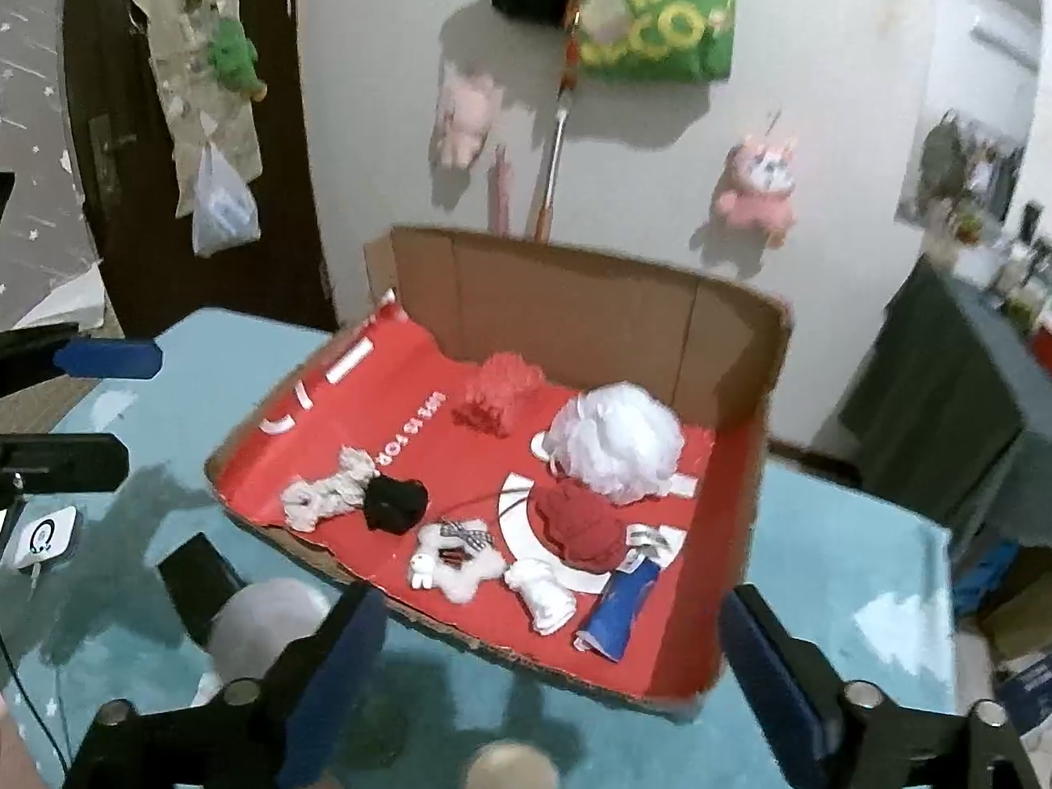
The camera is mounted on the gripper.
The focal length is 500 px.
Input: Where along the depth axis is the black pompom at pixel (393, 505), counting from the camera?
a) 31.8 cm
b) 15.3 cm
Output: a)
Input: Please work out how wide the black pompom at pixel (393, 505) is.
a) 1.4 cm
b) 0.8 cm
c) 2.4 cm
d) 4.2 cm
Output: d)
